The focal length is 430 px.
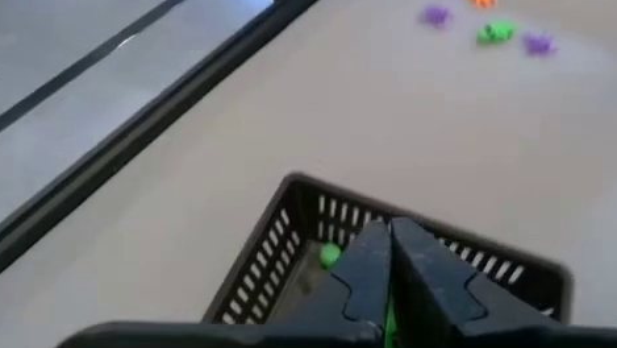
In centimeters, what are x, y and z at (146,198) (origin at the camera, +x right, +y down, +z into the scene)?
(-11.0, 1.7, 29.8)

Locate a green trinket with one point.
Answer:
(329, 257)

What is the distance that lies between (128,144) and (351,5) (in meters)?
0.24

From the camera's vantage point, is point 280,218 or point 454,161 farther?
point 454,161

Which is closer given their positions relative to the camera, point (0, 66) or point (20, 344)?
point (20, 344)

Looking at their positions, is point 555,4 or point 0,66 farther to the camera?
point 0,66

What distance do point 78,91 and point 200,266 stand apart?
1.17m

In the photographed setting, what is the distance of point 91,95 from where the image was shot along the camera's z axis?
122.4cm

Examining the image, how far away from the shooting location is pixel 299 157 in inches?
12.26

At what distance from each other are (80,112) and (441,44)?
110.2 centimetres

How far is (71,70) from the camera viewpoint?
1.29 metres

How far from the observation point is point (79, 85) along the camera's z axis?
4.110 ft

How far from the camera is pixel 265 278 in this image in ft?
0.77

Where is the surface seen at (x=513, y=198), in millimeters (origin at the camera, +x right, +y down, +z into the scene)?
(139, 17, 282)

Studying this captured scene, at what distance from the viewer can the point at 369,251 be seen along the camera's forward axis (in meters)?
0.08

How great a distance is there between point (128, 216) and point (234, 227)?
2.86 inches

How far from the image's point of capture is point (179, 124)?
0.33 m

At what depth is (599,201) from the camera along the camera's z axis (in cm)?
27.6
